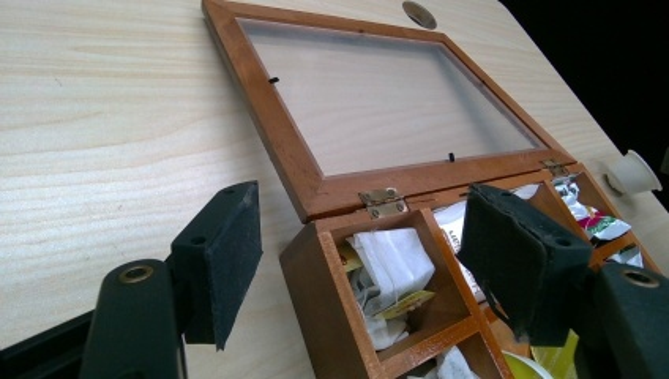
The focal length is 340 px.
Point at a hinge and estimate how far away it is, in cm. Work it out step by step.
Location: (384, 201)
Edges: (381, 190), (385, 215)
Size in pixels = sqrt((385 - 381)**2 + (215 - 190)**2) = 25 px
Real size ~ 1.3 cm
Depth = focal length * real size / size in pixels = 340 * 1.3 / 25 = 17.7 cm
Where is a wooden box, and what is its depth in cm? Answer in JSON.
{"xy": [384, 117], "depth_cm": 28.1}
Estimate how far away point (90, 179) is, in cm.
16.7
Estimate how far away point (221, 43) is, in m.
0.219
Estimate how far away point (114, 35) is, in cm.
21.3
